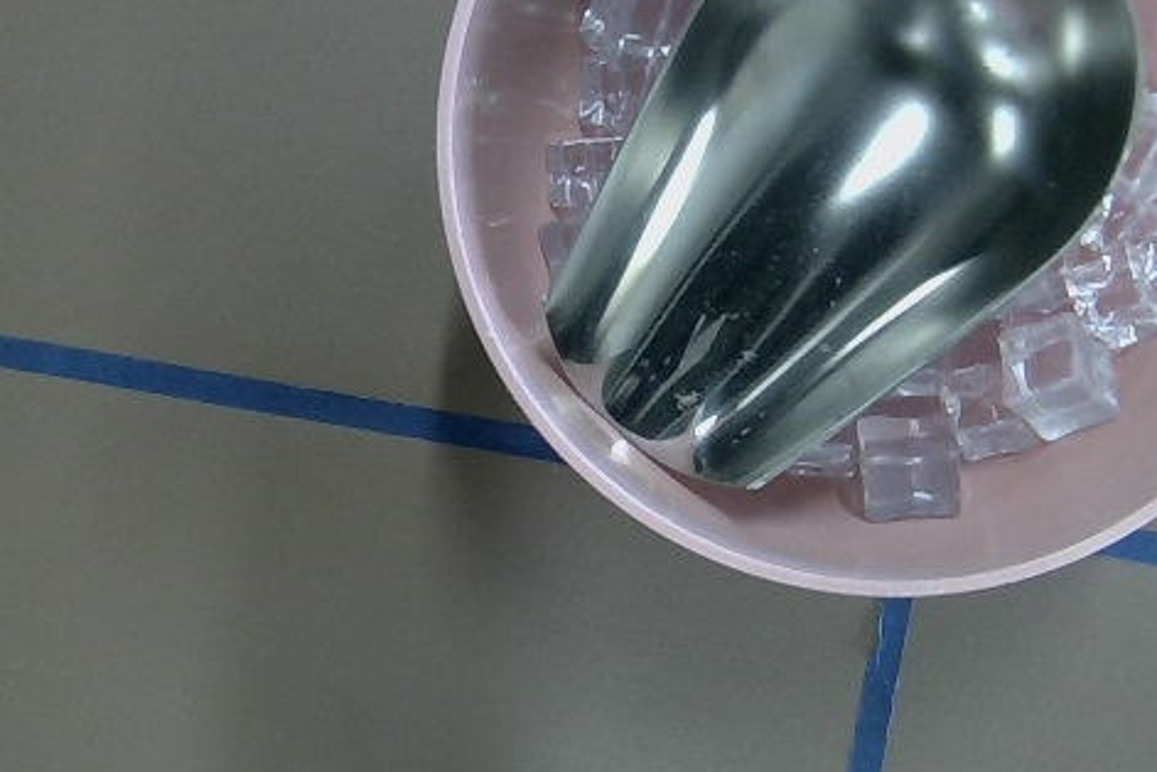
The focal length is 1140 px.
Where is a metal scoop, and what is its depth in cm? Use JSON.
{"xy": [880, 131], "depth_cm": 26.7}
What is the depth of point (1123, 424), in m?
0.284
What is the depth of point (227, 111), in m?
0.349
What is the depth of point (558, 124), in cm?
31.1
